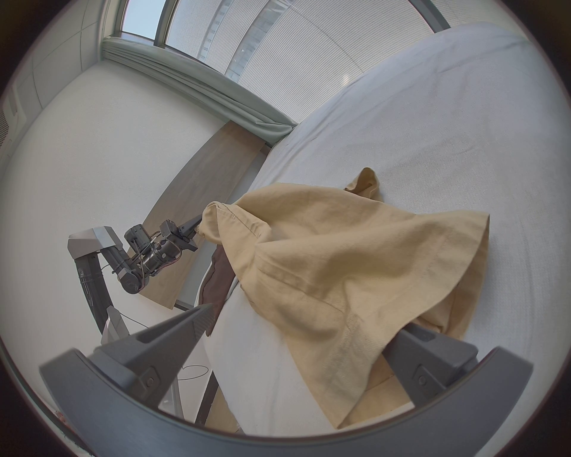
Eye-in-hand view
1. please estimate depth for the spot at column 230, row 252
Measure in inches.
9.2 inches.
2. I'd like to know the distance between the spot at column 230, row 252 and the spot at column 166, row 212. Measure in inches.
34.4 inches.
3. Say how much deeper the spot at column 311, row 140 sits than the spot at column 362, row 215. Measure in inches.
16.0 inches.
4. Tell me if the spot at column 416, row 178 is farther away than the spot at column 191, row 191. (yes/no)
No.
